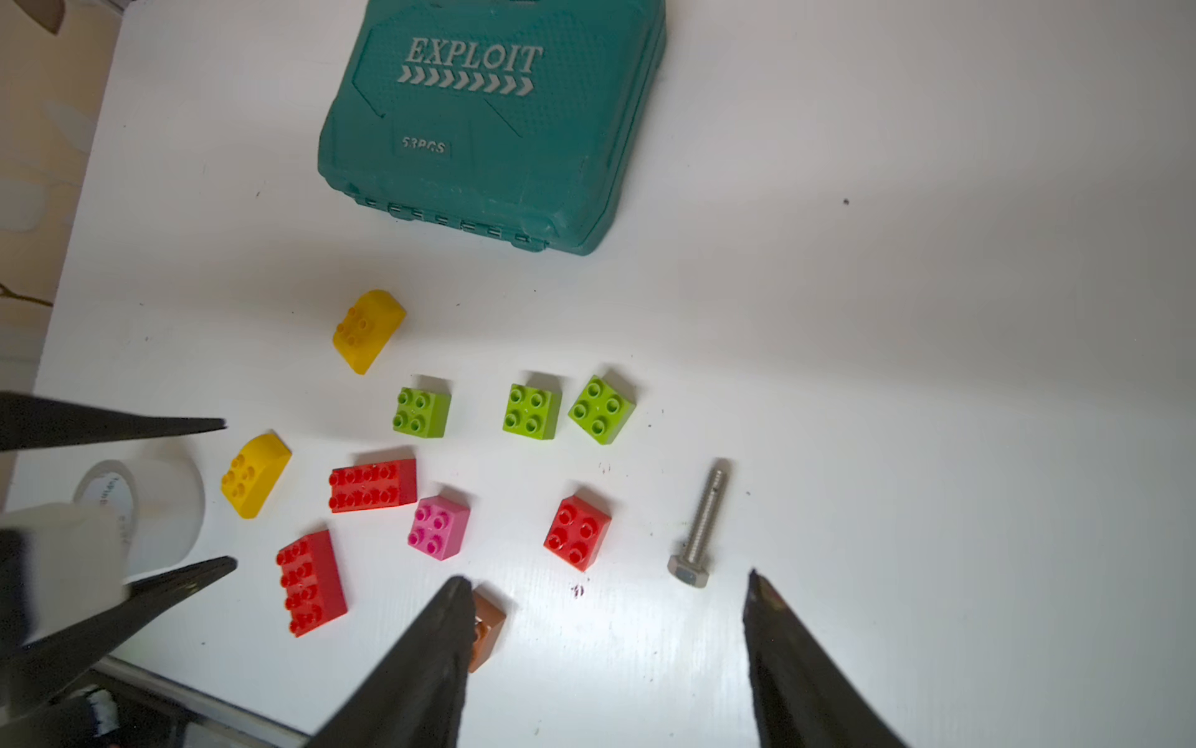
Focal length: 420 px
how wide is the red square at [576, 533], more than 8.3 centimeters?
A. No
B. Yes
A
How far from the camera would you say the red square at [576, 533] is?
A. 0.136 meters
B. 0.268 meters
B
